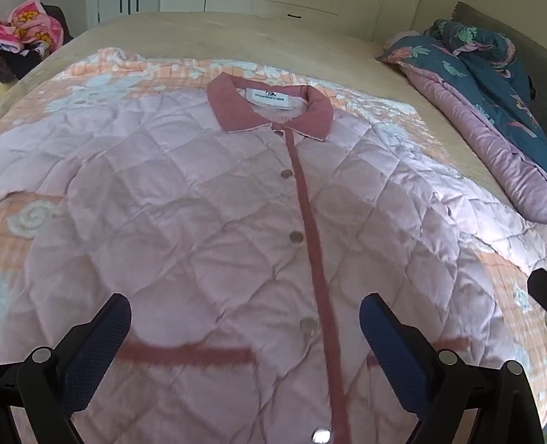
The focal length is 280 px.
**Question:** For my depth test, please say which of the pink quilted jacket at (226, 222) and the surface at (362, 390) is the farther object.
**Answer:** pink quilted jacket at (226, 222)

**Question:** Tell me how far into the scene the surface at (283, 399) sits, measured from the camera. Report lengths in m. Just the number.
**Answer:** 0.182

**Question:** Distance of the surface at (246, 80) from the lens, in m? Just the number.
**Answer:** 0.505

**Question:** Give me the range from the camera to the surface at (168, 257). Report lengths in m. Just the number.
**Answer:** 0.243

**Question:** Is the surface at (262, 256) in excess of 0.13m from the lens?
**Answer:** yes

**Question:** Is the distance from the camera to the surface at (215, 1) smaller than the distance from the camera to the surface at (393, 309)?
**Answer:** no

